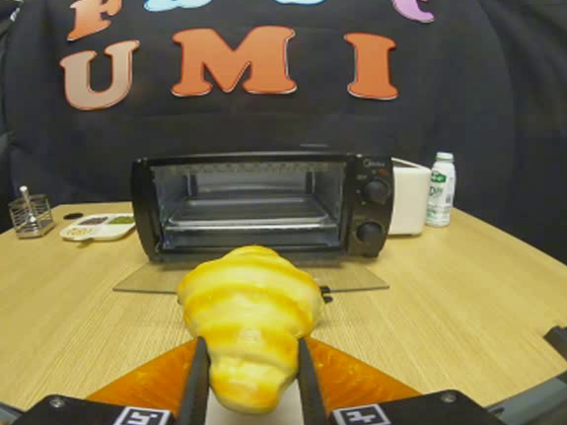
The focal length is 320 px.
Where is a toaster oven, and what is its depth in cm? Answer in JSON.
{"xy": [264, 204], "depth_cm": 53.6}
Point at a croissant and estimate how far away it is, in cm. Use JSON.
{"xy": [249, 325], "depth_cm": 13.5}
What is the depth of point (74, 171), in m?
1.026
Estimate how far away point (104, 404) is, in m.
0.073
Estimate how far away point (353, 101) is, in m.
0.887
